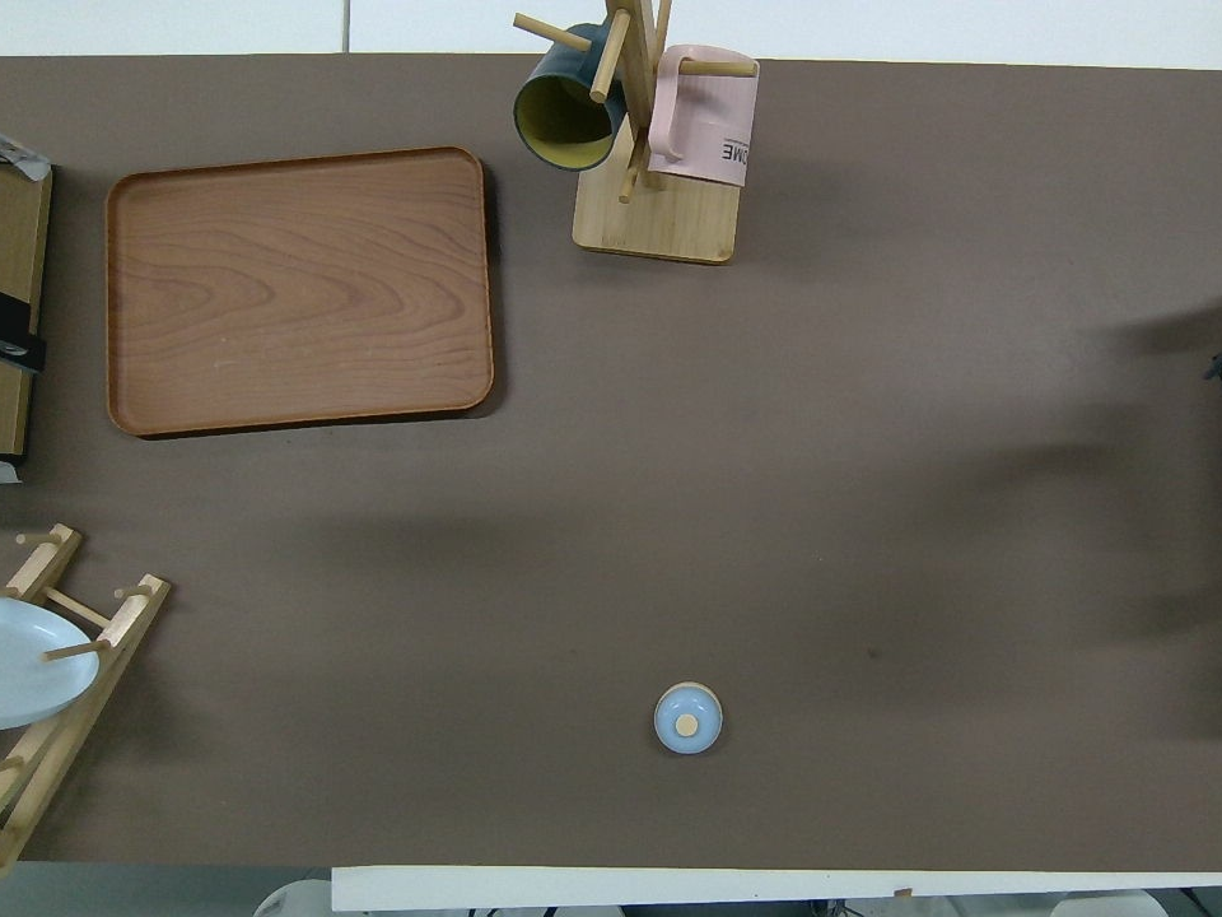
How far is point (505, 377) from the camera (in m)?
0.856
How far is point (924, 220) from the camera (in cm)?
87.9
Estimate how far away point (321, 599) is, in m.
0.834
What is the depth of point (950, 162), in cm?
88.1
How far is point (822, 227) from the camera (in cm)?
87.6
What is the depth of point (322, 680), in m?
0.820
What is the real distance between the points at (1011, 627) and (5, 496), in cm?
98.8
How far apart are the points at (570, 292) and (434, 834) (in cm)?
53.8
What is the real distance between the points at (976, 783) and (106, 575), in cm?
86.1
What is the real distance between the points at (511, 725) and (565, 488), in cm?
23.3
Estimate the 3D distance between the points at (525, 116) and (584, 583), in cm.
42.4
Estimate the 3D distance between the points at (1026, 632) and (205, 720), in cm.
78.8
